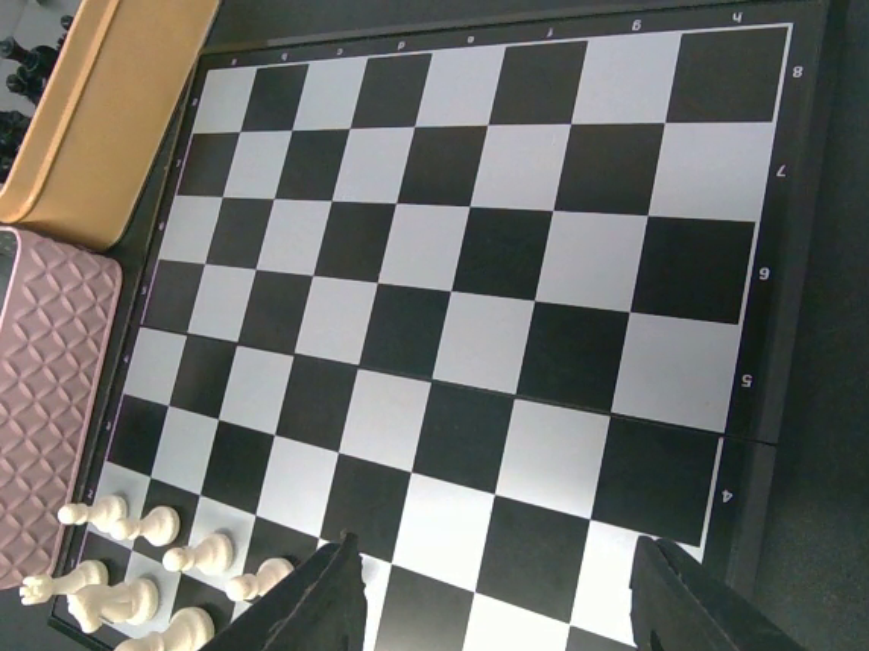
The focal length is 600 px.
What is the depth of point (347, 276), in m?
0.229
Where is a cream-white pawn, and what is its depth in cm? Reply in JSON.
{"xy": [190, 628], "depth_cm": 22.1}
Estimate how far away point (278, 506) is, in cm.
22.4
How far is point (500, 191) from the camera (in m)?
0.209
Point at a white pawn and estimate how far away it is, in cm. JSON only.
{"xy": [245, 588], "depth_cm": 19.8}
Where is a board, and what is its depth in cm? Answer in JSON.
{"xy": [464, 304], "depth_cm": 20.7}
